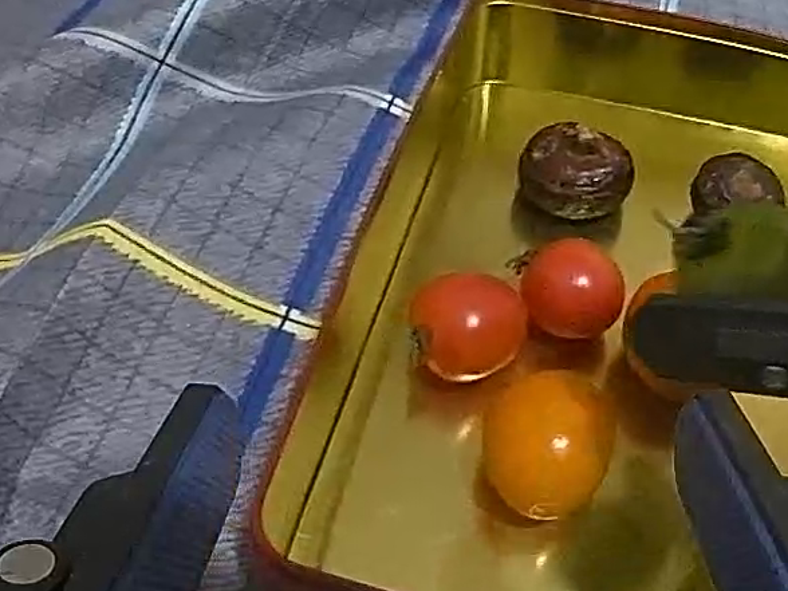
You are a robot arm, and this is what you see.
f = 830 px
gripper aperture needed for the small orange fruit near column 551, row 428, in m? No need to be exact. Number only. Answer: 0.03
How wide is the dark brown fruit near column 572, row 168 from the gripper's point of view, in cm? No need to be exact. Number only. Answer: 4
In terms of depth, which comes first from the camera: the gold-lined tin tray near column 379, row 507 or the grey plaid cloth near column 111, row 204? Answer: gold-lined tin tray
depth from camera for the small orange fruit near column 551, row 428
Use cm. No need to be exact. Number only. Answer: 20
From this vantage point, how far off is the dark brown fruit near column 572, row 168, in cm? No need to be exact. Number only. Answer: 28
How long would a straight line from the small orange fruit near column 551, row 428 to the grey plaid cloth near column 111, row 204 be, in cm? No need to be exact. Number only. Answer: 16
